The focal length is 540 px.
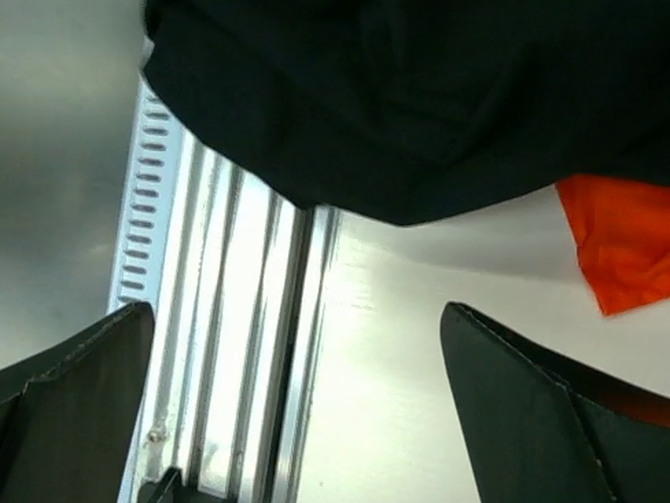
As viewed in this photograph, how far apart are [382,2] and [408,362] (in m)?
0.20

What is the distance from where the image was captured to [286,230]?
1.147 feet

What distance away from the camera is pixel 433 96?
24.7 cm

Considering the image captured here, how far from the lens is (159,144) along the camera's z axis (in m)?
0.37

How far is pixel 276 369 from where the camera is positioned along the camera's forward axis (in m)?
0.35

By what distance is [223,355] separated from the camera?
358 mm

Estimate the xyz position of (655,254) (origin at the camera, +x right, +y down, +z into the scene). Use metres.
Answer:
(0.168, 0.002, 0.292)

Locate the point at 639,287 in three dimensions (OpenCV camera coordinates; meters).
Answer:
(0.163, 0.020, 0.298)

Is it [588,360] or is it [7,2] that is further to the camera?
[7,2]

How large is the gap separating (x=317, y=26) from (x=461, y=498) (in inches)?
10.96

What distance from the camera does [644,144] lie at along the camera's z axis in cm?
22.6

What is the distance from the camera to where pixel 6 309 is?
0.40m

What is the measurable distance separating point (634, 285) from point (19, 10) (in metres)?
0.47

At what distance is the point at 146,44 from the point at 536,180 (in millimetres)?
288

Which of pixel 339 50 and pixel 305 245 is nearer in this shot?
pixel 339 50

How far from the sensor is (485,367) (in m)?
0.12

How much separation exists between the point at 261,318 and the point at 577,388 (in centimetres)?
28.1

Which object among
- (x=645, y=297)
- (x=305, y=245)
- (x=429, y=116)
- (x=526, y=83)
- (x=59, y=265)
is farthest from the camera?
(x=59, y=265)

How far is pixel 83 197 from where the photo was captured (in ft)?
1.26

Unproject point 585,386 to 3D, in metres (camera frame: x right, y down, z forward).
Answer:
(0.041, 0.022, 0.090)

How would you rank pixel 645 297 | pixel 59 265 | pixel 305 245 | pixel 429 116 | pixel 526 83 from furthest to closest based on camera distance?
pixel 59 265 → pixel 305 245 → pixel 645 297 → pixel 429 116 → pixel 526 83

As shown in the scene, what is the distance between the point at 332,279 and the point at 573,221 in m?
0.14

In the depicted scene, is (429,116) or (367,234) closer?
(429,116)
